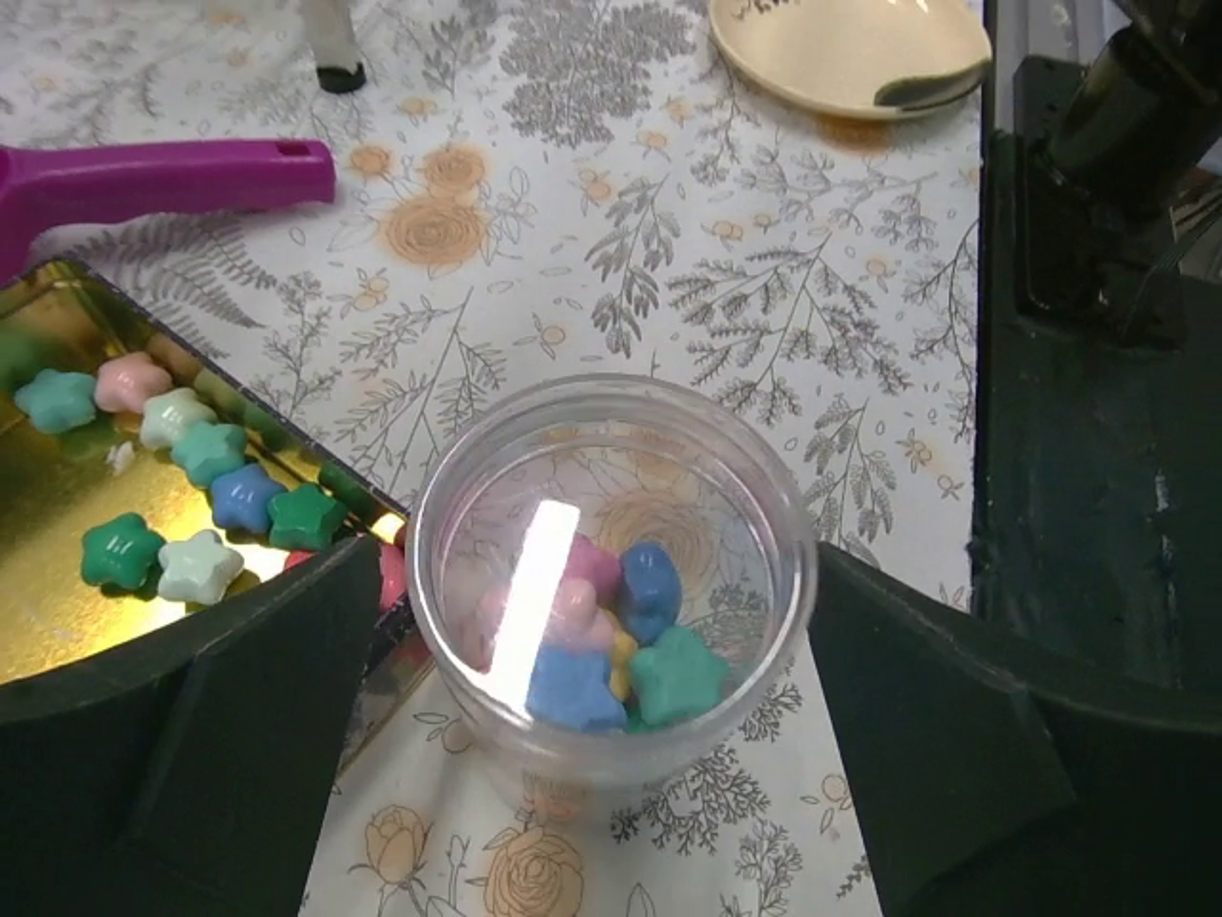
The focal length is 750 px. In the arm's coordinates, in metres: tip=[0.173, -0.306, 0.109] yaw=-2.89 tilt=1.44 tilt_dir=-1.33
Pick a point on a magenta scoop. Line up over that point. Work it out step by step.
Magenta scoop: pixel (52, 190)
Spot straight below the gripper: (569, 688)
Error right in the picture ≈ -0.194 m
Error up in the picture ≈ 0.164 m
Picture right, in the arm's axes = (cos(yaw), sin(yaw)) = (cos(-2.89), sin(-2.89)) = (-0.969, -0.249)
Picture up, in the arm's axes = (-sin(yaw), cos(yaw)) = (0.249, -0.969)
Move = error right * picture right + error up * picture up = -0.194 * (-0.969, -0.249) + 0.164 * (0.249, -0.969) = (0.229, -0.111) m
New position = tip + move = (0.173, -0.306) + (0.229, -0.111) = (0.402, -0.417) m
Length of the move = sqrt(0.229^2 + (-0.111)^2) = 0.254 m
Lined up to begin with (within 0.02 m)? 0.254 >= 0.02, so no
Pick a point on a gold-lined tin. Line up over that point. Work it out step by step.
Gold-lined tin: pixel (65, 482)
Spot straight below the gripper: (569, 688)
Error right in the picture ≈ -0.171 m
Error up in the picture ≈ 0.062 m
Picture right, in the arm's axes = (cos(yaw), sin(yaw)) = (cos(-2.89), sin(-2.89)) = (-0.969, -0.249)
Picture up, in the arm's axes = (-sin(yaw), cos(yaw)) = (0.249, -0.969)
Move = error right * picture right + error up * picture up = -0.171 * (-0.969, -0.249) + 0.062 * (0.249, -0.969) = (0.181, -0.017) m
New position = tip + move = (0.173, -0.306) + (0.181, -0.017) = (0.354, -0.323) m
Length of the move = sqrt(0.181^2 + (-0.017)^2) = 0.182 m
Lined up to begin with (within 0.02 m)? 0.182 >= 0.02, so no
